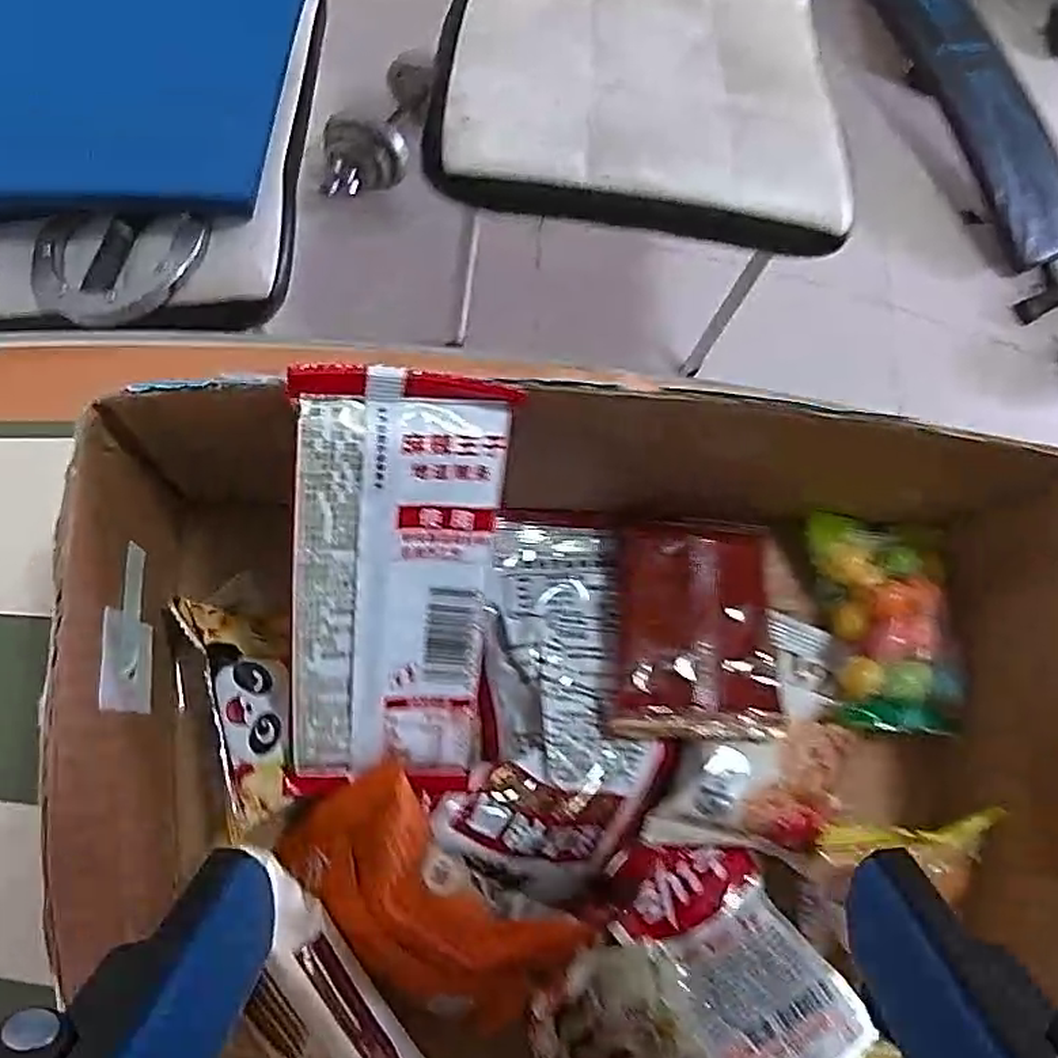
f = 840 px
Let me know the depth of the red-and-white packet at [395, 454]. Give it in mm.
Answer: approx. 209 mm
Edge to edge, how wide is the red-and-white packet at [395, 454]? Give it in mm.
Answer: approx. 53 mm
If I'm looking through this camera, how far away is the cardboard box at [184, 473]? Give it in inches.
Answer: approx. 9.9 in
